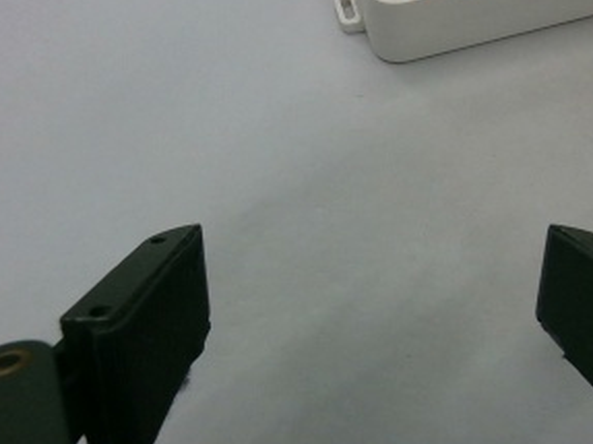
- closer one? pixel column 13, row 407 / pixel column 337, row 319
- Pixel column 13, row 407, I think.
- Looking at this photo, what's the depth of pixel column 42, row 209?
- Roughly 0.178 metres.
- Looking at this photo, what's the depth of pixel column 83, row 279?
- I'd estimate 0.159 metres.
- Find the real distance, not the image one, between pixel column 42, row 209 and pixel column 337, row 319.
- Approximately 0.121 metres.
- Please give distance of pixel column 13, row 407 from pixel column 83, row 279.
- 0.110 metres or so.
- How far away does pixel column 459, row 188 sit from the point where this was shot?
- That's 0.142 metres.
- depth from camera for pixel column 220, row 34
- Looks like 0.202 metres.
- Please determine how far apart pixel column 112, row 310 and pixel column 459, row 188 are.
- The distance is about 0.112 metres.
